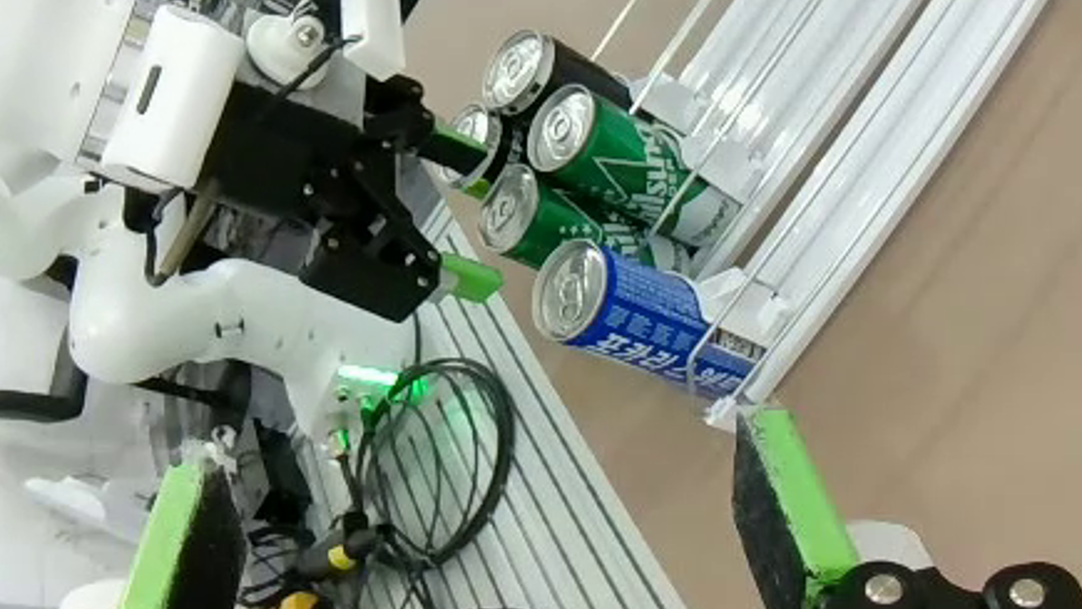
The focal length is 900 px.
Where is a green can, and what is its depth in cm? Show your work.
Location: (615, 160)
Opposite edges: (614, 209), (657, 124)
Size in pixels = √((657 - 614)² + (209 - 124)²) = 95 px
Real size ≈ 5.5 cm
Distance from the camera = focal length · real size / size in pixels = 900 · 5.5 / 95 = 52.1 cm
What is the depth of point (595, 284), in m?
0.425
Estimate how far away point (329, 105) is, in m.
0.399
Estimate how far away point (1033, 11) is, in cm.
43.5
